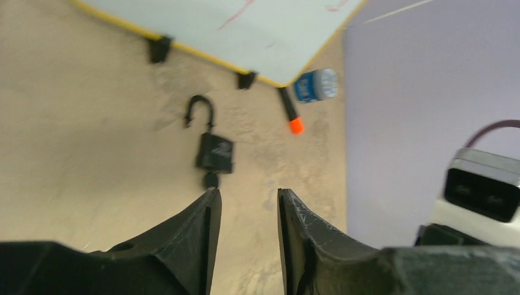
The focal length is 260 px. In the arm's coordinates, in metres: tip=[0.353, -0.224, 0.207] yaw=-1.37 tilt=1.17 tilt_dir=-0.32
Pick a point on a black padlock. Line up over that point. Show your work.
Black padlock: at (213, 160)
Where the gripper would land: (111, 184)
Error right in the image ≈ 0.117 m
Error up in the image ≈ 0.030 m
Image right, in the arm's axes = (cos(yaw), sin(yaw)) = (cos(-1.37), sin(-1.37)) = (0.199, -0.980)
Image up, in the arm's axes = (-sin(yaw), cos(yaw)) = (0.980, 0.199)
Move = error right · image right + error up · image up = 0.117 · (0.199, -0.980) + 0.030 · (0.980, 0.199) = (0.053, -0.109) m
New position = tip + move = (0.353, -0.224) + (0.053, -0.109) = (0.406, -0.333) m
Distance to move = √(0.053² + (-0.109)²) = 0.121 m
Already lined up (within 0.02 m)? 0.121 ≥ 0.02, so no
